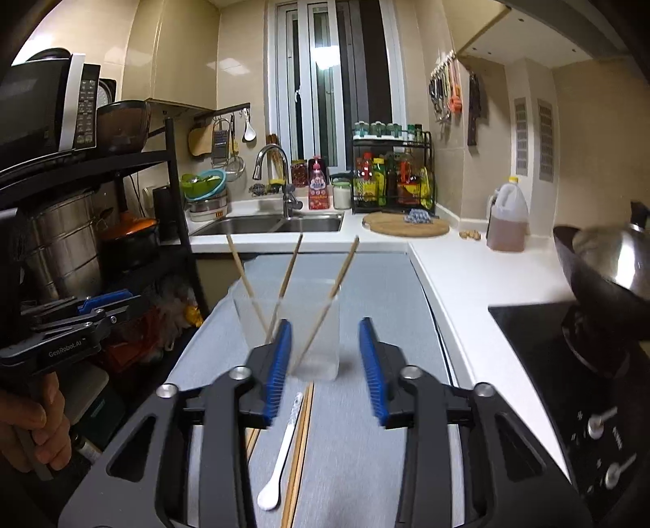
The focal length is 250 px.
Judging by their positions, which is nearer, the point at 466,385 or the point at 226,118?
the point at 466,385

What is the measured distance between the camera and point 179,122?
1.099 m

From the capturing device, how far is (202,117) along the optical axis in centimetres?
118.0

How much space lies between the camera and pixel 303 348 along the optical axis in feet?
1.143

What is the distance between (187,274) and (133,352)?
1.273 feet

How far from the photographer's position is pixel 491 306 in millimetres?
404

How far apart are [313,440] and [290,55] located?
67.93 inches

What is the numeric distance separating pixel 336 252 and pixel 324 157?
76.8 centimetres

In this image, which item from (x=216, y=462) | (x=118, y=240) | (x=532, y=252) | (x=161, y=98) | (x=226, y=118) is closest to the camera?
(x=216, y=462)

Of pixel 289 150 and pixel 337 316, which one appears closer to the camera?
pixel 337 316

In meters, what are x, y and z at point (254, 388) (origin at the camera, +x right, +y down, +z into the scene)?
(-0.024, 0.042, 0.076)

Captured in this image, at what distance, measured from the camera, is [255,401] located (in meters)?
0.070

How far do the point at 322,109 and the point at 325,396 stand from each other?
54.97 inches

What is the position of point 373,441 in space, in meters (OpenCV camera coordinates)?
(0.061, 0.223, 0.255)

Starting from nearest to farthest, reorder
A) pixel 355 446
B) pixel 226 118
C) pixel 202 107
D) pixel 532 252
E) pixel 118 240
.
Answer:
pixel 355 446
pixel 118 240
pixel 532 252
pixel 202 107
pixel 226 118

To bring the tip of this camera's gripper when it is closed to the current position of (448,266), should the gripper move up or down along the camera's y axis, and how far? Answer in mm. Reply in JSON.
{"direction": "up", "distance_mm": 36}

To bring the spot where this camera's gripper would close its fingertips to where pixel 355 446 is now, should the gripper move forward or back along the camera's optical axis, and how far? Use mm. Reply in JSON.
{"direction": "forward", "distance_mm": 122}

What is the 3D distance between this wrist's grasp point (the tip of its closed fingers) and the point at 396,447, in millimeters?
238

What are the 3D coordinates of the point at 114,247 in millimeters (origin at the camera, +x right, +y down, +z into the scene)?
(-676, -61, 589)

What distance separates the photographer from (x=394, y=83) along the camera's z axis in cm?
106.9

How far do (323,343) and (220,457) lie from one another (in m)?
0.302

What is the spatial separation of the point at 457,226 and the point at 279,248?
657mm

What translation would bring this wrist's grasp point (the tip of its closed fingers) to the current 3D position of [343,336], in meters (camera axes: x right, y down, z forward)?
(0.035, 0.095, 0.325)

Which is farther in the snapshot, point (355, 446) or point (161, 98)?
point (161, 98)

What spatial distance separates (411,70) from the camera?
968 mm

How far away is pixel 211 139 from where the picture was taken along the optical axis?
4.016 ft

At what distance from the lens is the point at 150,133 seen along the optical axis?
0.666m
